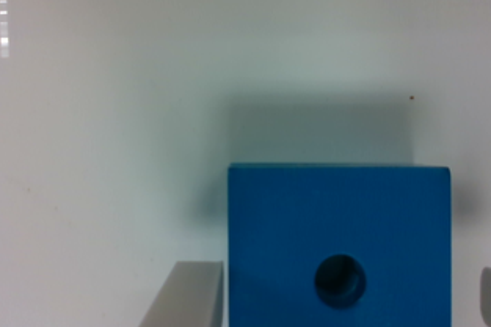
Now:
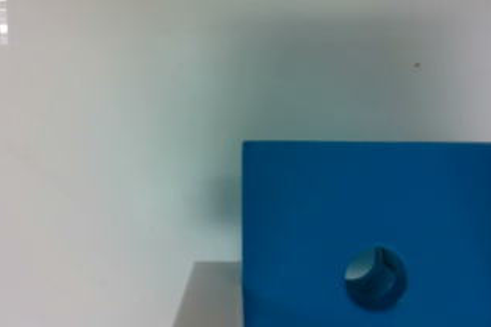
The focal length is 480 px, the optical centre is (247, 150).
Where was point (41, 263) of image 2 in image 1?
[50, 278]
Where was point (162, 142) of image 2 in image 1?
[160, 168]
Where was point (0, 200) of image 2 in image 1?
[14, 221]
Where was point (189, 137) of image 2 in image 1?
[184, 164]
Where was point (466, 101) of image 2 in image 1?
[433, 132]
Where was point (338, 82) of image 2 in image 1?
[318, 115]
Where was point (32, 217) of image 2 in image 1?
[42, 237]
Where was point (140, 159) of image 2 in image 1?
[140, 184]
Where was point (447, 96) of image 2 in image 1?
[416, 128]
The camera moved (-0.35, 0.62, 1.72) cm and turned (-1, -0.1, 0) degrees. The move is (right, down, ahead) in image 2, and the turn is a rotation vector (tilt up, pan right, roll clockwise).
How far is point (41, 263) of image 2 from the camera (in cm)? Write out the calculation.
In image 1: (50, 278)
Lens distortion: small
Corrected for the turn = (50, 278) rotated by (1, 0.1, 0) degrees = (52, 269)
Disparity in x = 52 - 41 = 11 px
Pixels from centre = 52 - 247 = -195 px
Depth = (focal length * move right - pixels from centre * move ahead) / disparity = (480 * (-0.35) - (-195) * 1.72) / 11 = (-168 - (-335.4)) / 11 = 167.4 / 11 = 15.2 cm
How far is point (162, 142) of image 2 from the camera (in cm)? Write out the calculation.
In image 1: (160, 168)
Lens distortion: small
Corrected for the turn = (160, 168) rotated by (1, 0.1, 0) degrees = (161, 160)
Disparity in y = 160 - 142 = 18 px
Pixels from centre = 160 - 150 = 10 px
Depth = (focal length * move down - pixels from centre * move ahead) / disparity = (480 * 0.62 - 10 * 1.72) / 18 = (297.6 - 17.2) / 18 = 280.4 / 18 = 15.6 cm
